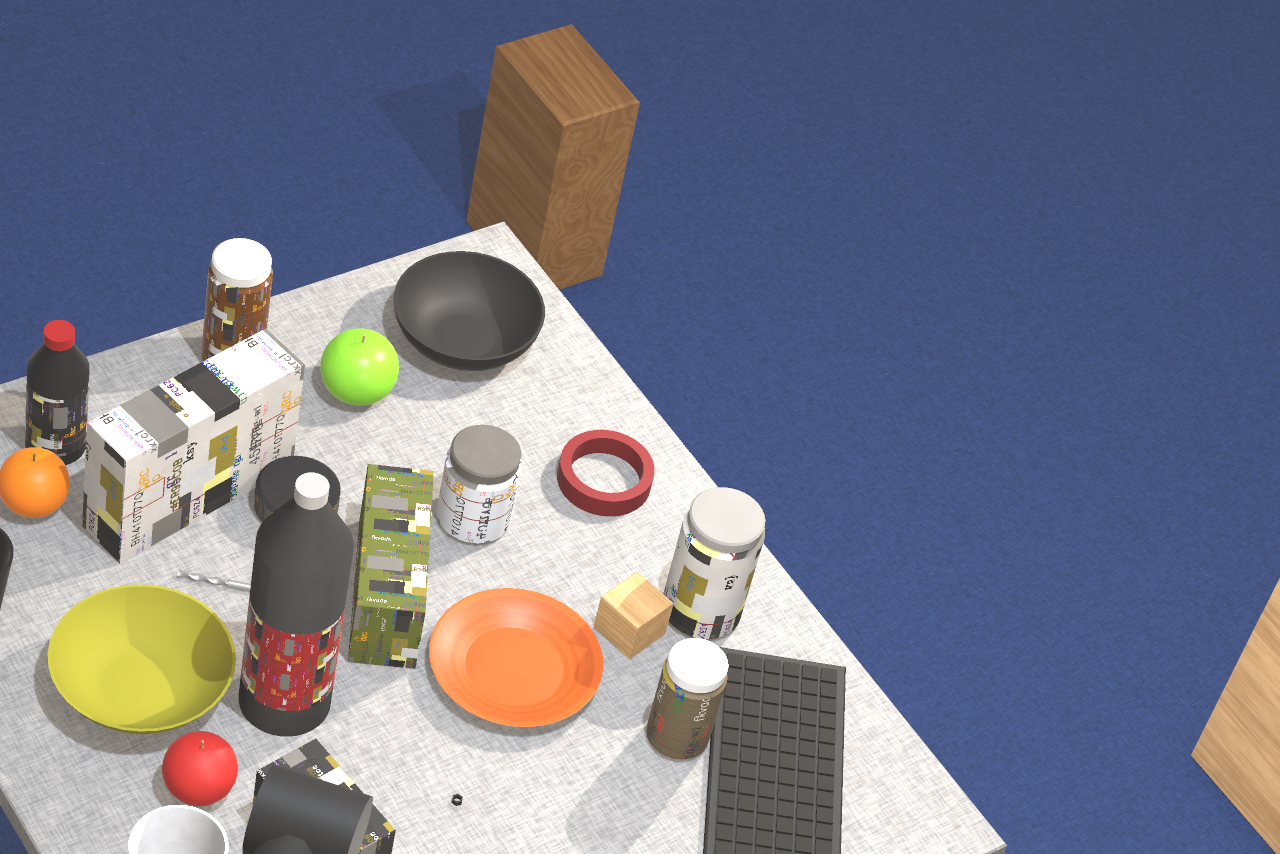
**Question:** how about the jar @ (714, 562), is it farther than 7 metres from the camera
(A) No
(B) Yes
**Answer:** A

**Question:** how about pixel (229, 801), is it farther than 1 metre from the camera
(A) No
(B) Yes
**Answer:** B

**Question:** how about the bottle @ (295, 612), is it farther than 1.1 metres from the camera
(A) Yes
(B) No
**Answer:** A

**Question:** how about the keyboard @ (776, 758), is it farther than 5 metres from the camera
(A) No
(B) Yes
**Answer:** A

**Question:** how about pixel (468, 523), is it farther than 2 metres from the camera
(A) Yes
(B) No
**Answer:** A

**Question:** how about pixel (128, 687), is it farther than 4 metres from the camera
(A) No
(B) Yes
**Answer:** A

